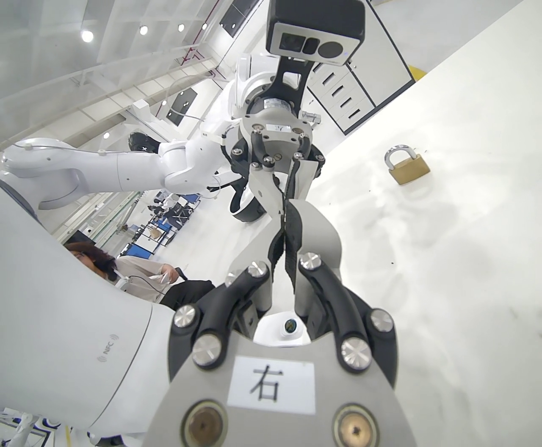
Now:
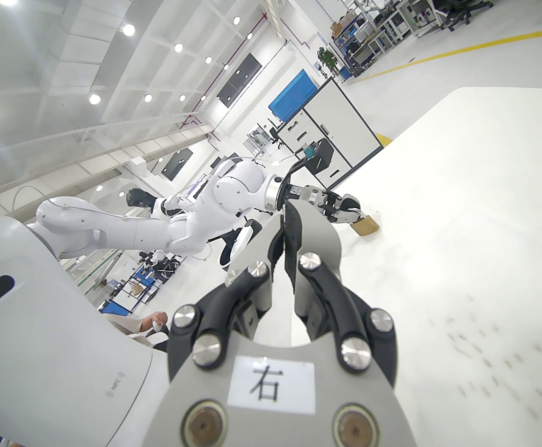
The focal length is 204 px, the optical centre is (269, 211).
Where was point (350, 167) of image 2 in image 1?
[374, 106]
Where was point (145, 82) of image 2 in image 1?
[139, 11]
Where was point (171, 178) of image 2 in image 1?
[177, 123]
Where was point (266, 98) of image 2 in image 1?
hidden
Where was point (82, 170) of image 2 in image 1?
[86, 117]
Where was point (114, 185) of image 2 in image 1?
[120, 131]
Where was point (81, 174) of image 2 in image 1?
[86, 121]
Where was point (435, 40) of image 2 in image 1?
out of view
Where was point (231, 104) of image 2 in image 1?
[236, 33]
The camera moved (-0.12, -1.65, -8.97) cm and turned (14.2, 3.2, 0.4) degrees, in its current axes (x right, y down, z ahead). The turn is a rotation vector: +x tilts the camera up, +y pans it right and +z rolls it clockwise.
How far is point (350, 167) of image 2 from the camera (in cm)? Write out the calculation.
In image 1: (374, 106)
Lens distortion: small
Without the rotation = (374, 106) rotated by (-14.2, -3.2, -0.4) degrees = (351, 165)
Disparity in y = 165 − 167 = -2 px, too small to triangulate
Depth ≈ 212.2 cm
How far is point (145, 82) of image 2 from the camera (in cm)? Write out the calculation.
In image 1: (139, 11)
Lens distortion: too large to triangulate
Depth ≈ 453.0 cm
